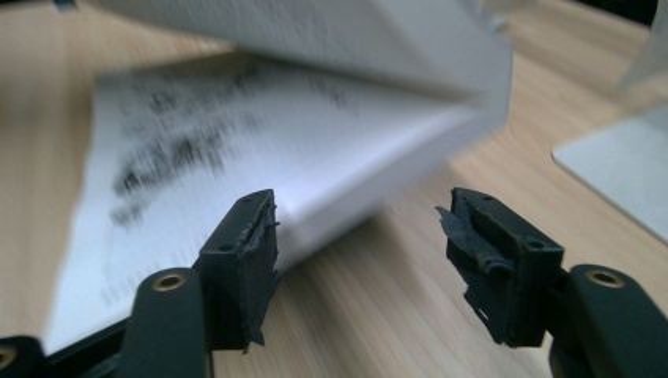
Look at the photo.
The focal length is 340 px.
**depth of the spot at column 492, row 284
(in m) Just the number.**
0.076

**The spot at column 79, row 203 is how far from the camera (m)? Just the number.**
0.193

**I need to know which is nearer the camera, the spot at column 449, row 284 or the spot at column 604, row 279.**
spot at column 604, row 279

